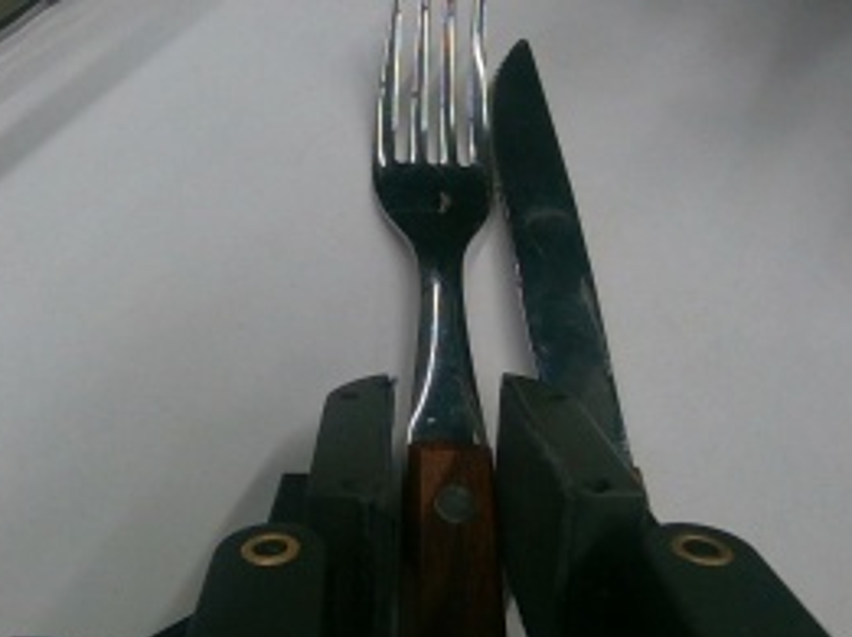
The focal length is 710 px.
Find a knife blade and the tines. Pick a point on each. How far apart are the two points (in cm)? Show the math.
Knife blade: at (546, 259), depth ≈ 12.9 cm
Tines: at (432, 83), depth ≈ 15.1 cm
Gap across the image ≈ 4.6 cm
Depth gap = 15.1 − 12.9 = 2.2 cm
Total distance = √(gap across the image² + depth gap²) = √(4.6² + 2.2²) = 5.1 cm
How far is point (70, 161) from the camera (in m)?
0.142
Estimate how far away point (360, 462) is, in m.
0.077
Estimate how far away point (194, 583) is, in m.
0.103
